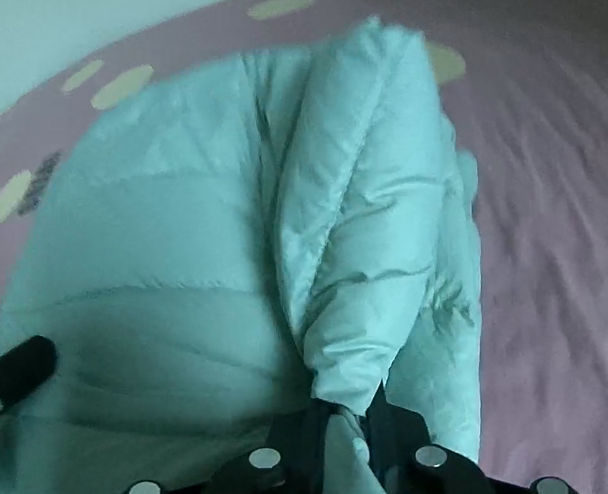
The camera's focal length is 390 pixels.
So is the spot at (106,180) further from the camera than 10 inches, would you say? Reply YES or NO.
NO
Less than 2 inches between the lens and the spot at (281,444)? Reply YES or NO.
NO
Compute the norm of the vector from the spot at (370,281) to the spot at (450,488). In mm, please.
It comes to 62 millimetres.
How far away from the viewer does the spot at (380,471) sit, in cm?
Depth: 7.6 centimetres.
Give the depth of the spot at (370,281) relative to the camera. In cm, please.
It's 11.0 centimetres away.
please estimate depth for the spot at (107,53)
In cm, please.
59.9 centimetres from the camera.
